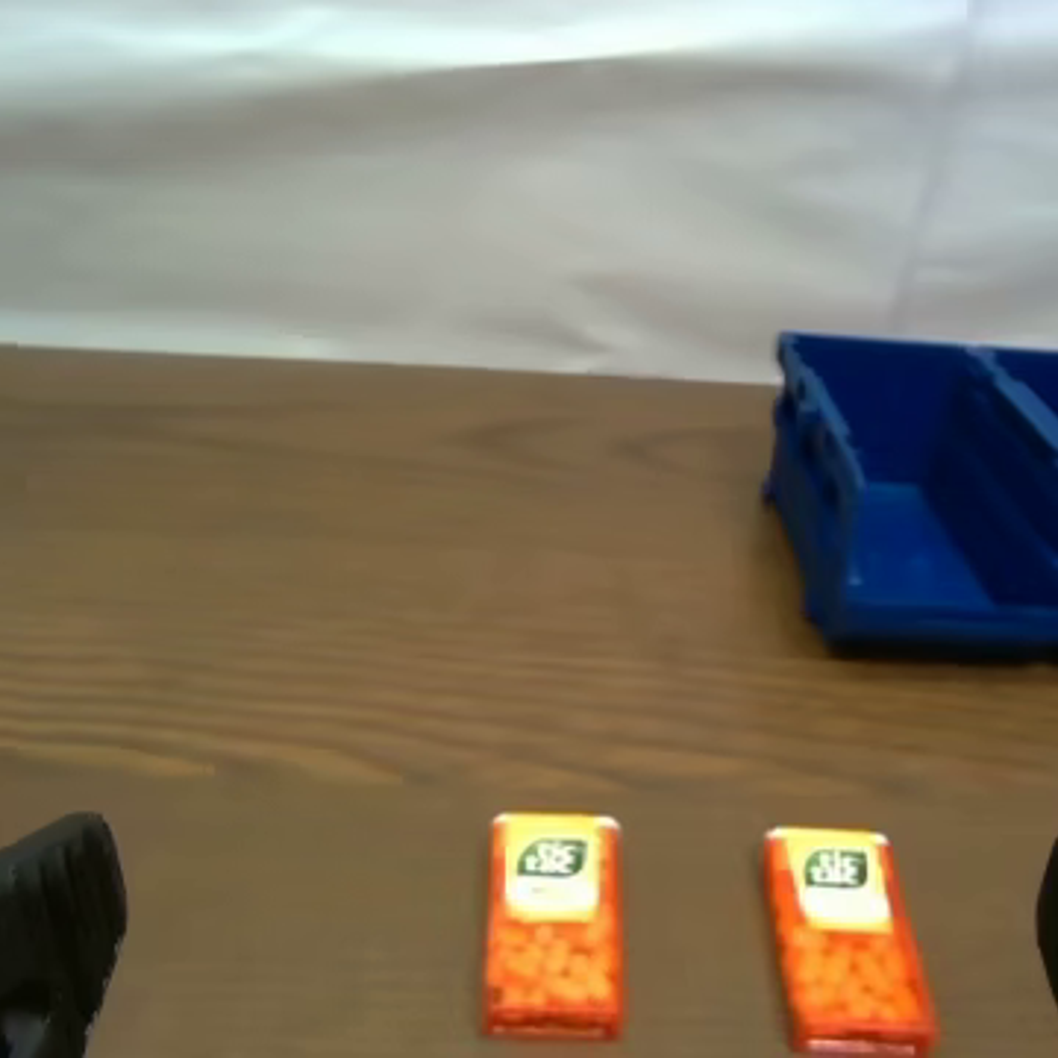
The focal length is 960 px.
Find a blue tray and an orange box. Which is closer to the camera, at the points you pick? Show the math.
Blue tray: pixel (944, 486), depth ≈ 46.3 cm
Orange box: pixel (859, 1000), depth ≈ 25.1 cm
Comparison: 25.1 < 46.3
Closer: orange box
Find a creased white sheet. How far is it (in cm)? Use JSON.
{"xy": [603, 186], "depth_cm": 53.3}
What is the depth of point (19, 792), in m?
0.307
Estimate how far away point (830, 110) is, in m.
0.510
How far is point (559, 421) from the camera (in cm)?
55.2
